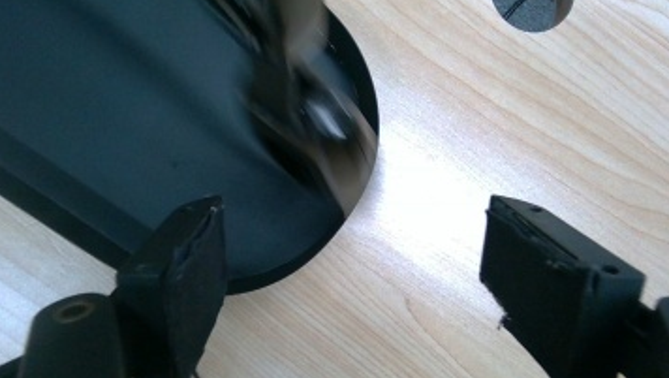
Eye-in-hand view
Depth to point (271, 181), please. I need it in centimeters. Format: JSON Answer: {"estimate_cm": 21.2}
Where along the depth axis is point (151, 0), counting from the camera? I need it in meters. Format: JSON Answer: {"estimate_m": 0.206}
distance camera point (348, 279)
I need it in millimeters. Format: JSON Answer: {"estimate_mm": 216}
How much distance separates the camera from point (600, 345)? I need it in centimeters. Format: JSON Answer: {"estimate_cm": 7.0}
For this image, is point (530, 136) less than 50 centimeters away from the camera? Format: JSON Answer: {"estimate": true}
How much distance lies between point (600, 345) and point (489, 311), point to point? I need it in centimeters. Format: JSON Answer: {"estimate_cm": 16.5}
